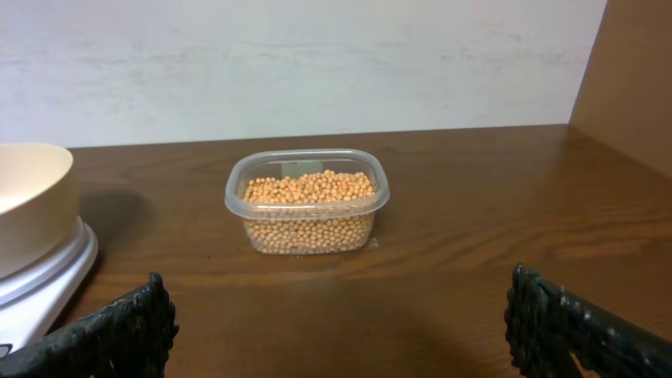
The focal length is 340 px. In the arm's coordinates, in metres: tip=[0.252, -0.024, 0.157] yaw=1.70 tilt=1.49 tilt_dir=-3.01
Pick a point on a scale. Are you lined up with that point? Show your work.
Scale: pixel (38, 289)
Spot straight below the gripper: below the picture
Offset right in the picture ≈ -0.248 m
Offset up in the picture ≈ 0.138 m
Picture right, in the arm's axes = (cos(yaw), sin(yaw)) = (cos(1.70), sin(1.70)) = (-0.129, 0.992)
Picture up, in the arm's axes = (-sin(yaw), cos(yaw)) = (-0.992, -0.129)
Move = offset right · picture right + offset up · picture up = -0.248 · (-0.129, 0.992) + 0.138 · (-0.992, -0.129) = (-0.105, -0.264) m
Target = tip + move = (0.252, -0.024) + (-0.105, -0.264) = (0.147, -0.288) m
Length of the move = √((-0.105)² + (-0.264)²) = 0.284 m
Lined up (within 0.02 m)? 0.284 ≥ 0.02, so no
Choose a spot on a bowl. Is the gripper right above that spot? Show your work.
Bowl: pixel (26, 185)
Spot straight below the gripper: below the picture
Offset right in the picture ≈ -0.312 m
Offset up in the picture ≈ 0.232 m
Picture right, in the arm's axes = (cos(yaw), sin(yaw)) = (cos(1.70), sin(1.70)) = (-0.129, 0.992)
Picture up, in the arm's axes = (-sin(yaw), cos(yaw)) = (-0.992, -0.129)
Move = offset right · picture right + offset up · picture up = -0.312 · (-0.129, 0.992) + 0.232 · (-0.992, -0.129) = (-0.190, -0.339) m
Target = tip + move = (0.252, -0.024) + (-0.190, -0.339) = (0.062, -0.363) m
Length of the move = √((-0.190)² + (-0.339)²) = 0.389 m
Lined up (within 0.02 m)? 0.389 ≥ 0.02, so no
